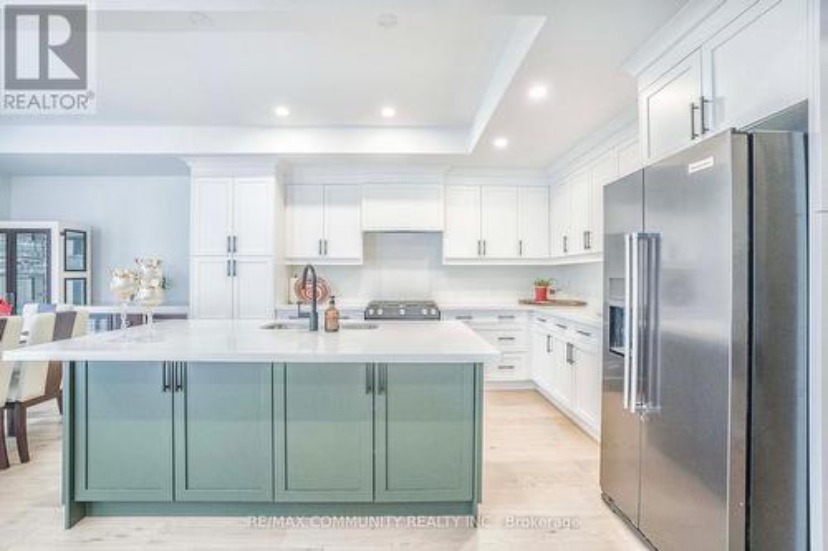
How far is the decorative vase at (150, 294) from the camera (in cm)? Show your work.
Endpoints: (151, 257), (149, 323)
Physical span ≈ 34.5 cm
Apparent span = √((151 - 149)² + (323 - 257)²) = 66 px
Focal length ≈ 450 px
Depth = focal length · physical span / apparent span = 450 · 34.5 / 66 = 235.2 cm
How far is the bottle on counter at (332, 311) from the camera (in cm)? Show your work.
Endpoints: (331, 295), (331, 332)
Physical span ≈ 21.7 cm
Apparent span = 332 - 295 = 37 px
Depth = focal length · physical span / apparent span = 450 · 21.7 / 37 = 263.9 cm
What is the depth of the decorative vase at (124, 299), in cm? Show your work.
Endpoints: (124, 268), (121, 328)
Physical span ≈ 31.1 cm
Apparent span = √((124 - 121)² + (328 - 268)²) = 60 px
Depth = focal length · physical span / apparent span = 450 · 31.1 / 60 = 233.2 cm
